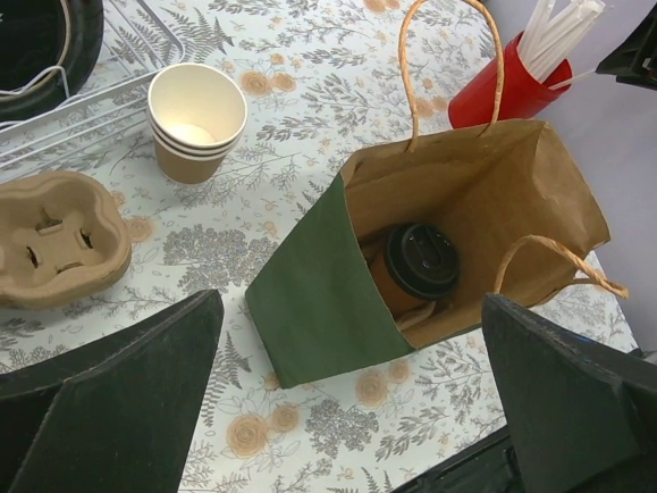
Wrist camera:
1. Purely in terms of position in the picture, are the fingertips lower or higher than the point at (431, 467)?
higher
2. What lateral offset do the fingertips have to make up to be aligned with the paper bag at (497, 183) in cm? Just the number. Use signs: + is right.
13.4
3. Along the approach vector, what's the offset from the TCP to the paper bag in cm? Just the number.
23.2
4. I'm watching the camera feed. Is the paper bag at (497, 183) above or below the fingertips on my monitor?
above
